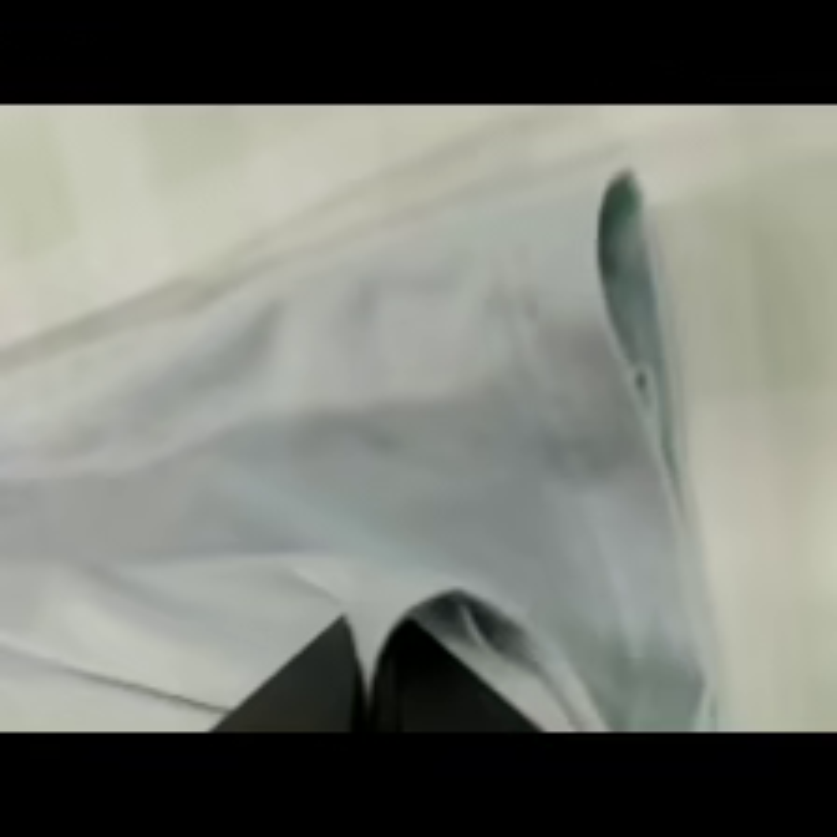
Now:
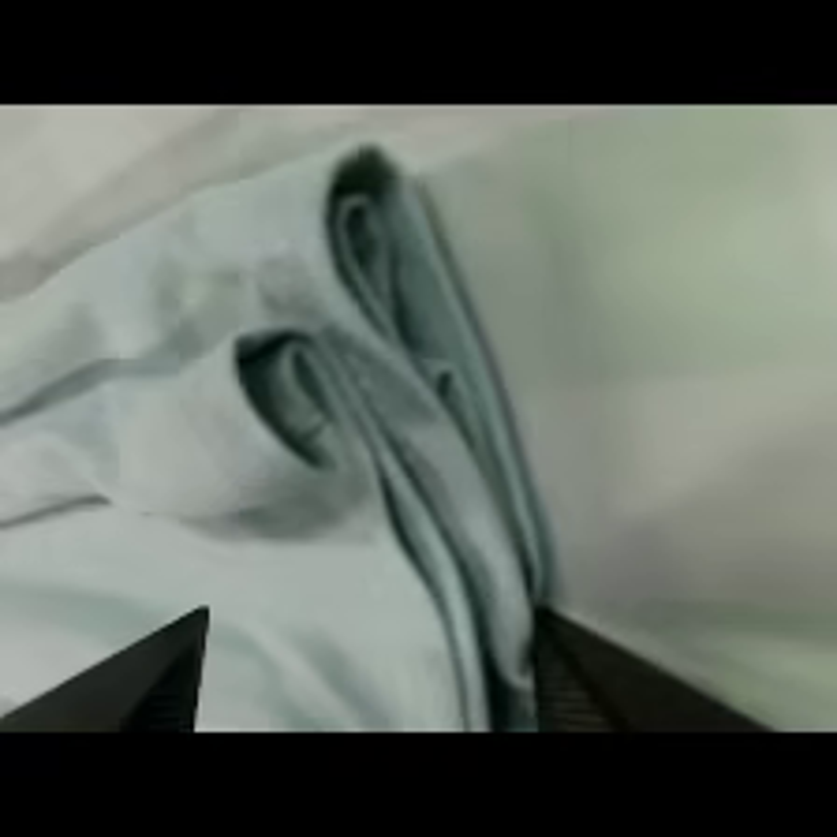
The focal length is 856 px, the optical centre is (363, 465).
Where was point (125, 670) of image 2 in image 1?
on the gripper
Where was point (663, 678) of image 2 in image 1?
on the gripper
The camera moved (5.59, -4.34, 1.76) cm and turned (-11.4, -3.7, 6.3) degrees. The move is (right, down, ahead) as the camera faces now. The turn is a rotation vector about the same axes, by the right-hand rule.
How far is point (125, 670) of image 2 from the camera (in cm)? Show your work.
In image 1: it moves with the camera, so can't triangulate
Depth ~ 15.5 cm
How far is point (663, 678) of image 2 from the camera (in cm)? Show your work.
In image 1: it moves with the camera, so can't triangulate
Depth ~ 15.2 cm
